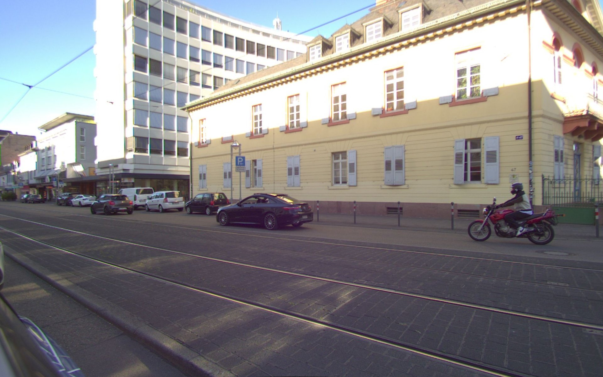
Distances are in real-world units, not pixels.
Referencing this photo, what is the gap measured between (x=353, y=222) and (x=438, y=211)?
13.8 ft

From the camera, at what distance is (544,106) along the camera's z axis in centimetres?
1272

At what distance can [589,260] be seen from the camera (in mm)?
5898

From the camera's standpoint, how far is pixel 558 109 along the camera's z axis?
13.7m

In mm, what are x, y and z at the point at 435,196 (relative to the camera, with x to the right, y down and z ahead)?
(6748, 437, 15234)

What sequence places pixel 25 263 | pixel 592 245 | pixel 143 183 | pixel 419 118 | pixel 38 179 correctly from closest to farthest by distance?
pixel 25 263, pixel 592 245, pixel 419 118, pixel 143 183, pixel 38 179

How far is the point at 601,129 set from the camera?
15.2m

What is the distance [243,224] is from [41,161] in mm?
72002

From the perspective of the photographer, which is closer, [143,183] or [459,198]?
[459,198]

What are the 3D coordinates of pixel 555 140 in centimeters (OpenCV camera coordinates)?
(1102, -193, 1338)

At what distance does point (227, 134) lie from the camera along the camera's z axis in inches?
1004

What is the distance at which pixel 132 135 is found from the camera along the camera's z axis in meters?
37.2

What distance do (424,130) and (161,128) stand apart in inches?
1347

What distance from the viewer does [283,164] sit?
2151 cm

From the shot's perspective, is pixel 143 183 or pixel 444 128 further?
pixel 143 183

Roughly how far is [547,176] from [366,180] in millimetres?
7959

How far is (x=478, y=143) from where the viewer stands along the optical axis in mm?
15932

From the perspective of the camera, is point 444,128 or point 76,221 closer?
point 444,128

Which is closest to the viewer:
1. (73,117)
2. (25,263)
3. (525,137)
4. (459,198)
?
(25,263)

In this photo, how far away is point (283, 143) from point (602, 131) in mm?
16974

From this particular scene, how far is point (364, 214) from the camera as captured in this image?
17.6 m

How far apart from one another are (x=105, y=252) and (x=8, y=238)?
5474 mm

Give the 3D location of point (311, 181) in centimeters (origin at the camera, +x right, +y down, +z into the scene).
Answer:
(93, -36, 2003)
